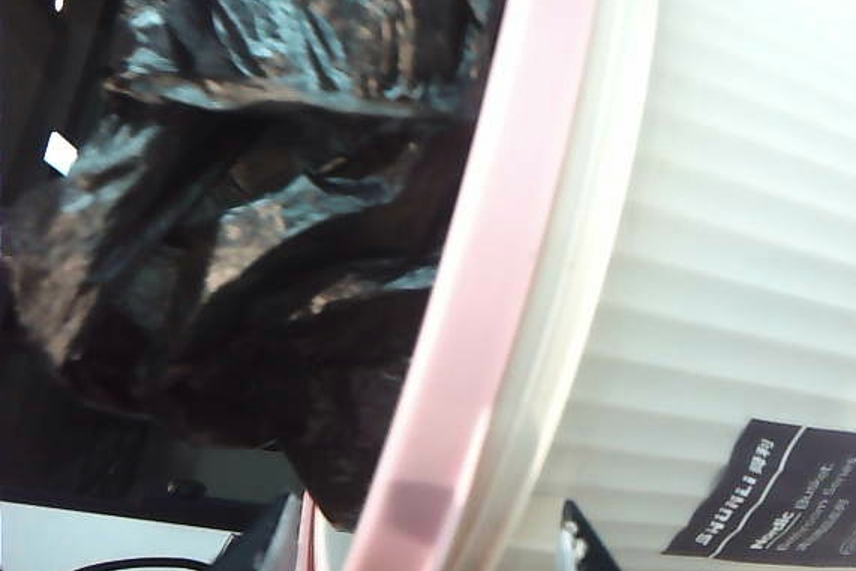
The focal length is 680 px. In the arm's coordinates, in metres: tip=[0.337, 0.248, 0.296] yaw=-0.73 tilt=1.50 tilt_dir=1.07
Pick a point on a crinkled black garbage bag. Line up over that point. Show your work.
Crinkled black garbage bag: at (254, 129)
Going straight down, the gripper lands at: (513, 511)
Offset right in the picture: about 0.002 m
Offset up in the picture: about 0.066 m
Picture right, in the arm's axes = (cos(yaw), sin(yaw)) = (cos(-0.73), sin(-0.73)) = (0.745, -0.667)
Picture up, in the arm's axes = (-sin(yaw), cos(yaw)) = (0.667, 0.745)
Move = offset right * picture right + offset up * picture up = 0.002 * (0.745, -0.667) + 0.066 * (0.667, 0.745) = (0.046, 0.048) m
New position = tip + move = (0.337, 0.248) + (0.046, 0.048) = (0.383, 0.296) m
Distance to move = sqrt(0.046^2 + 0.048^2) = 0.066 m
Lined up already (within 0.02 m)? 0.066 >= 0.02, so no
